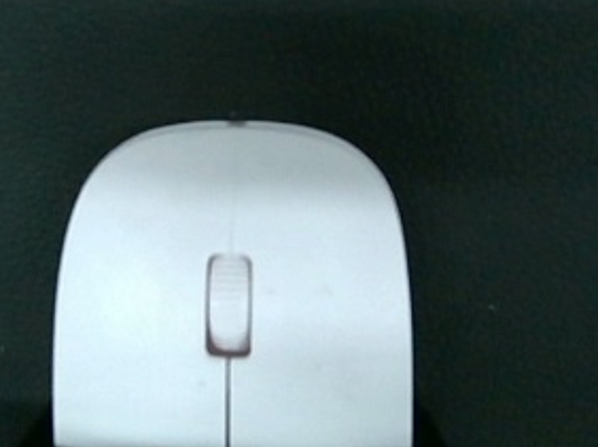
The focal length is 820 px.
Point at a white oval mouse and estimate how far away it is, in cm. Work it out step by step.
Position in the image: (234, 312)
Opposite edges: (54, 389), (412, 389)
Span in the image = 412 - 54 = 358 px
Real span ~ 5.9 cm
Depth = focal length * real span / span in the image = 820 * 5.9 / 358 = 13.5 cm
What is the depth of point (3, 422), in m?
0.15
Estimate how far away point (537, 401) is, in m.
0.16
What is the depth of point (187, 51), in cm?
14.3
